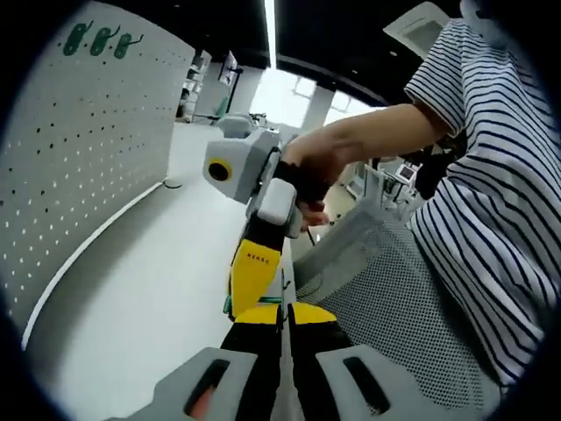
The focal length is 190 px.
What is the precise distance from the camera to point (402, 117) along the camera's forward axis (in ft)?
0.583

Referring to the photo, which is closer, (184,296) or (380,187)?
(184,296)

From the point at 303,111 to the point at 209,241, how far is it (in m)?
5.484

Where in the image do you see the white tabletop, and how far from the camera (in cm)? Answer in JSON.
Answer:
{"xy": [149, 289], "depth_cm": 18.9}

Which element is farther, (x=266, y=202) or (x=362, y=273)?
(x=362, y=273)

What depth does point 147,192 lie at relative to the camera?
1.206 feet

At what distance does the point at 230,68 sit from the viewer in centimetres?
155.8

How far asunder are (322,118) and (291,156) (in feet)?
18.302

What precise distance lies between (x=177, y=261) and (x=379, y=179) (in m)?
1.321

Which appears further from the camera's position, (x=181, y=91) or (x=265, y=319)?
(x=181, y=91)

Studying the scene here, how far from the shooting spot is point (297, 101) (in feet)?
15.272

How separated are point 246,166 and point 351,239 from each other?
0.198 metres

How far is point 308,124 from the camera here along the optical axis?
4955mm

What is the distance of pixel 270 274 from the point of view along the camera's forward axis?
0.372 feet

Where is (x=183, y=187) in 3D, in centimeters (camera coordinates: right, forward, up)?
(-26.5, 44.8, 7.8)

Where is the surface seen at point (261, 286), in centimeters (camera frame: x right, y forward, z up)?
(-1.3, 11.0, -4.4)

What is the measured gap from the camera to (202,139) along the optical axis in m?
1.038

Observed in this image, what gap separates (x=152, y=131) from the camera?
301 mm

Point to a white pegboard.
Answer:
(83, 167)
